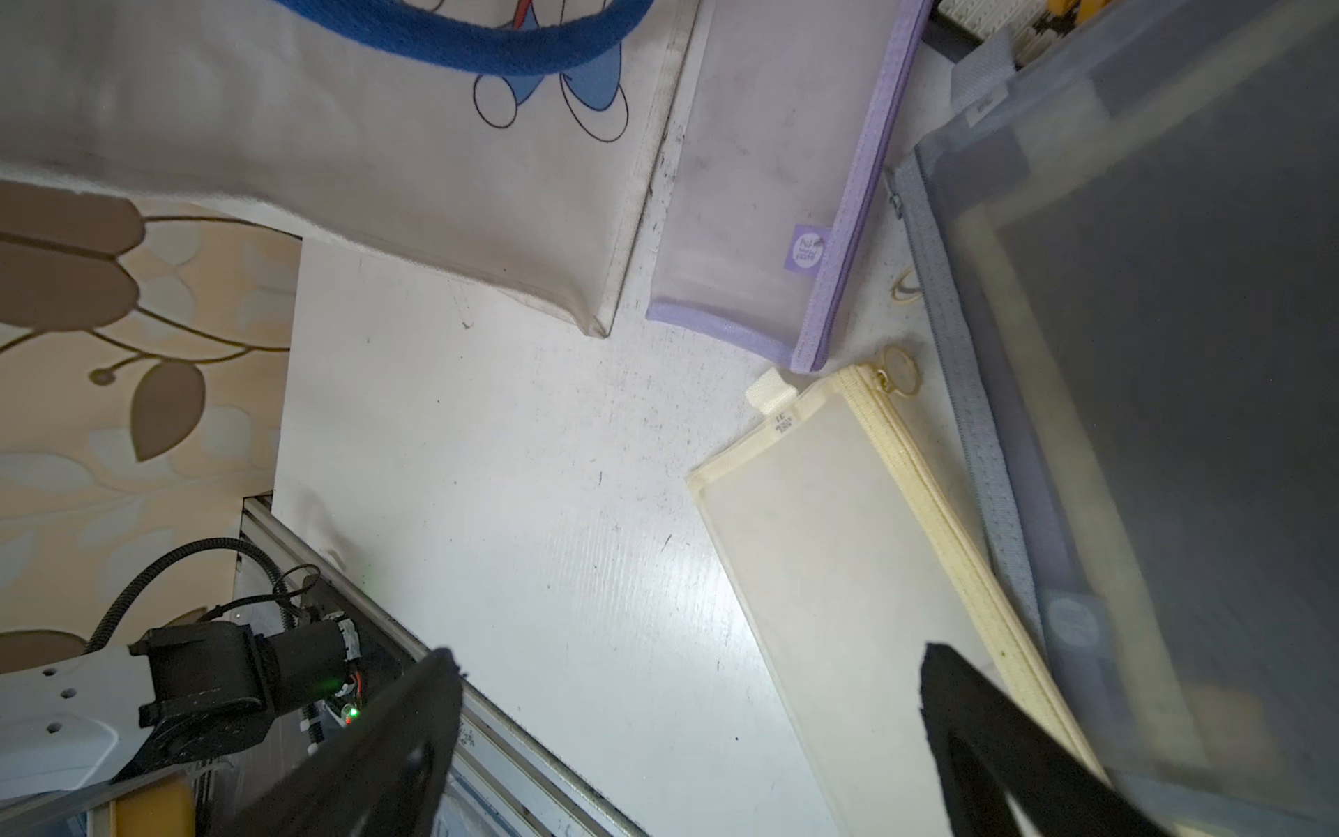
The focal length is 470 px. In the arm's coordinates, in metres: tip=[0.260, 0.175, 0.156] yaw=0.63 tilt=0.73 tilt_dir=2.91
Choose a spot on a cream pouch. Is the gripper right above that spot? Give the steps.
Cream pouch: pixel (835, 550)
Spot straight below the gripper: (840, 545)
Error right in the image ~ -0.003 m
Error up in the image ~ -0.003 m
Image right, in the arm's axes = (cos(yaw), sin(yaw)) = (cos(0.63), sin(0.63)) = (0.808, 0.589)
Image up, in the arm's axes = (-sin(yaw), cos(yaw)) = (-0.589, 0.808)
Move = error right * image right + error up * image up = -0.003 * (0.808, 0.589) + (-0.003) * (-0.589, 0.808) = (-0.001, -0.004) m
Goal = tip + move = (0.260, 0.175) + (-0.001, -0.004) = (0.259, 0.171) m
Distance to move = sqrt((-0.001)**2 + (-0.004)**2) = 0.004 m
Lined up (within 0.02 m)? 0.004 < 0.02, so yes
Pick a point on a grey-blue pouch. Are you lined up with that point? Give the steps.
Grey-blue pouch: pixel (1158, 362)
Spot straight below the gripper: (840, 545)
Error right in the image ~ 0.102 m
Error up in the image ~ 0.069 m
Image right, in the arm's axes = (cos(yaw), sin(yaw)) = (cos(0.63), sin(0.63)) = (0.808, 0.589)
Image up, in the arm's axes = (-sin(yaw), cos(yaw)) = (-0.589, 0.808)
Move = error right * image right + error up * image up = 0.102 * (0.808, 0.589) + 0.069 * (-0.589, 0.808) = (0.042, 0.116) m
Goal = tip + move = (0.260, 0.175) + (0.042, 0.116) = (0.302, 0.291) m
Distance to move = sqrt(0.042**2 + 0.116**2) = 0.123 m
Lined up (within 0.02 m)? 0.123 >= 0.02, so no
